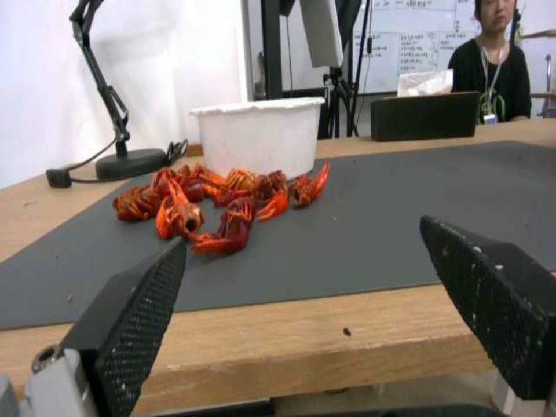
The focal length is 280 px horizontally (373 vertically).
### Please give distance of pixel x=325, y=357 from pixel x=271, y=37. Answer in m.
0.830 m

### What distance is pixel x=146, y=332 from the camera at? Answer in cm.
8.8 cm

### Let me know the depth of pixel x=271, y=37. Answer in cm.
85.1 cm

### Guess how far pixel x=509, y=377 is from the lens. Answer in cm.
7.4 cm

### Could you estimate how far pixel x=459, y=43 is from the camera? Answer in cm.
244.2 cm

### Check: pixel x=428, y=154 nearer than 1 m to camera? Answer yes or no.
Yes

